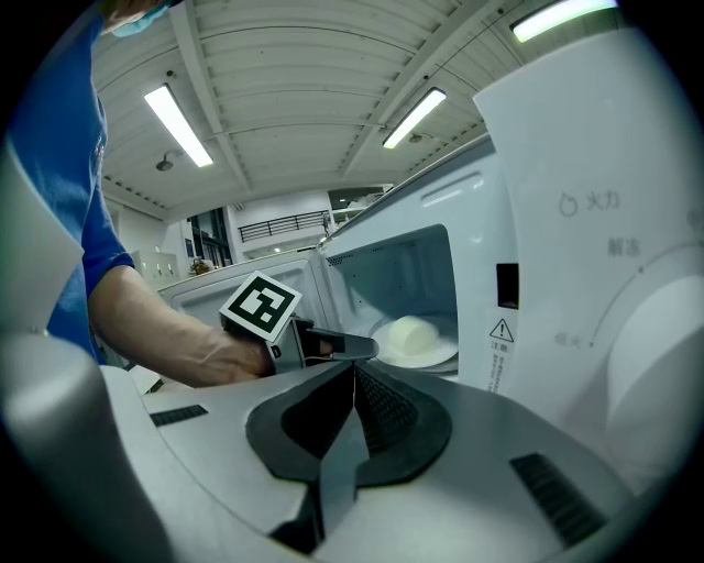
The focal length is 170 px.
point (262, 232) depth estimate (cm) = 408.8
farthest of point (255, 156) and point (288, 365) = point (255, 156)
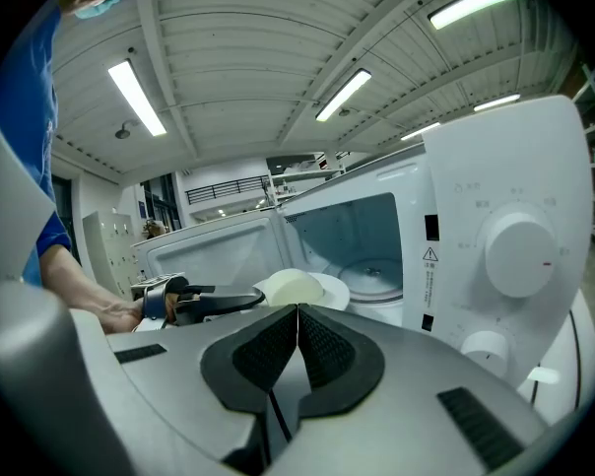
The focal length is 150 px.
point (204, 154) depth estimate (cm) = 261.0
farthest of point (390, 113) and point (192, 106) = point (390, 113)
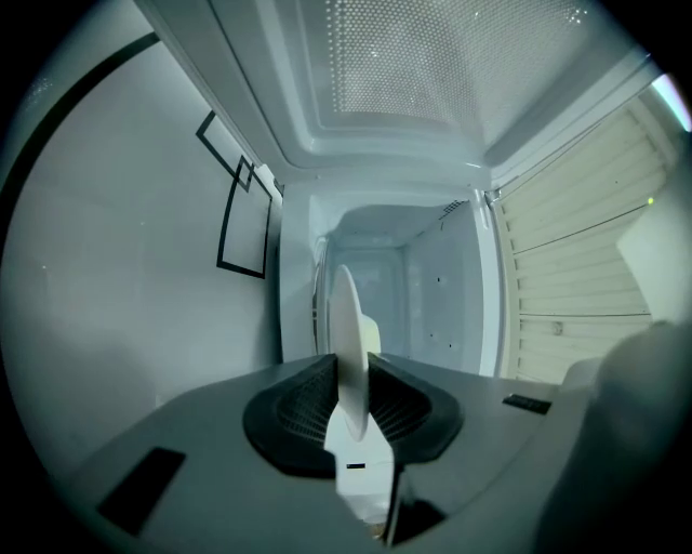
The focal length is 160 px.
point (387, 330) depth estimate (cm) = 38.0
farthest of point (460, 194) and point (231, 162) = point (460, 194)
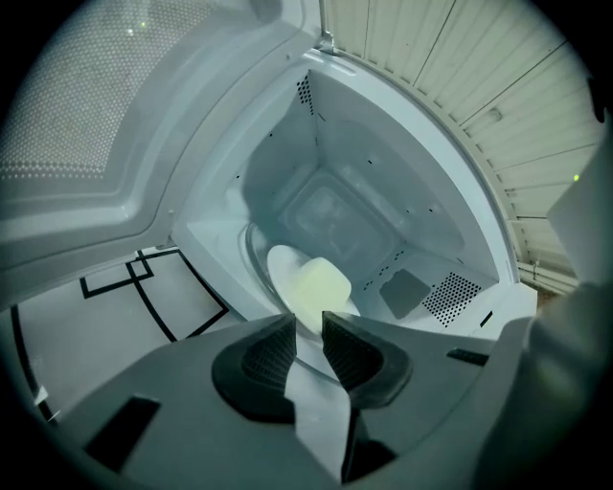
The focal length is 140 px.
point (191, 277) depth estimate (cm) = 12.6
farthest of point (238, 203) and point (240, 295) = point (238, 203)
